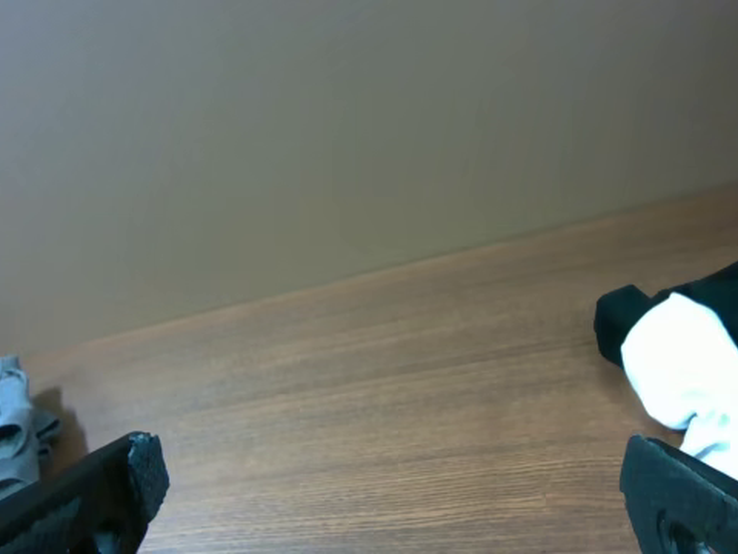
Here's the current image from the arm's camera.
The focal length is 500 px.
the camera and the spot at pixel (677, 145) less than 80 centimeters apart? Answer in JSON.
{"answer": true}
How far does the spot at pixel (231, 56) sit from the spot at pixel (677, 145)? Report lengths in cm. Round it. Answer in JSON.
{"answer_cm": 49}
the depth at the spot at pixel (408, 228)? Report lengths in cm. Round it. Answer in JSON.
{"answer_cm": 62}
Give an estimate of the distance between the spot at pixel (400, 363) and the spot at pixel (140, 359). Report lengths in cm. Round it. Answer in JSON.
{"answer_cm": 39}
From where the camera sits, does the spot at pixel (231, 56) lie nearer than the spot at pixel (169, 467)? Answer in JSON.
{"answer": false}
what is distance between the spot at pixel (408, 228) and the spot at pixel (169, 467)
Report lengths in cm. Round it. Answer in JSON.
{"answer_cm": 36}
